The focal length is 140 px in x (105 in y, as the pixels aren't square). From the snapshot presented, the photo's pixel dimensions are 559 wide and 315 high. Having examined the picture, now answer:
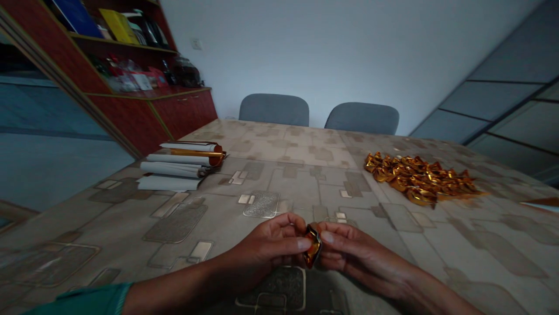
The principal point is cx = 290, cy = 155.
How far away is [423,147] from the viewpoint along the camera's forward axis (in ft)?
2.138

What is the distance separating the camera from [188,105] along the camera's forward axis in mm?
1244

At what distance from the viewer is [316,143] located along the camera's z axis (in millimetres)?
588

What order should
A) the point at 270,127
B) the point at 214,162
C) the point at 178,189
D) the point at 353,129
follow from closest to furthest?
the point at 178,189, the point at 214,162, the point at 270,127, the point at 353,129

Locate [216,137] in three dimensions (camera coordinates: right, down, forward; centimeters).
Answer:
(-29.3, -9.5, 54.7)

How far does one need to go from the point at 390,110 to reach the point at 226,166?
901 millimetres

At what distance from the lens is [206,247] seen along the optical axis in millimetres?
219

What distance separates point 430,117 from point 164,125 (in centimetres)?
261.7

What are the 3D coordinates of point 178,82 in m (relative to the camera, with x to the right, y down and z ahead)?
(-1.113, -0.967, 1.368)

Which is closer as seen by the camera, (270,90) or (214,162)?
(214,162)

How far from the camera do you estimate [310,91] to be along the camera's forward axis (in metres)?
1.529

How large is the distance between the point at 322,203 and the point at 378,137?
613 millimetres

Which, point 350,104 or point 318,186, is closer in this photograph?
point 318,186

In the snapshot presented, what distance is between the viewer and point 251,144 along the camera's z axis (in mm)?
525

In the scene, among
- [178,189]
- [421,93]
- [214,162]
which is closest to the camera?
[178,189]

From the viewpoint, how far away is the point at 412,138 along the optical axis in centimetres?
74.2

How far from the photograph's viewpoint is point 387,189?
377 mm

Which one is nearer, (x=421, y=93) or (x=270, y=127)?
(x=270, y=127)

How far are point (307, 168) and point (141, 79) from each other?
4.930 feet

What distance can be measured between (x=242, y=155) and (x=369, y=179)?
0.407 meters

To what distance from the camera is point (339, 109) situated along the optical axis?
769 millimetres

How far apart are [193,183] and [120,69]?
1438 mm

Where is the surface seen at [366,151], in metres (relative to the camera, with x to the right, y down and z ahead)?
(0.309, -0.024, 0.558)
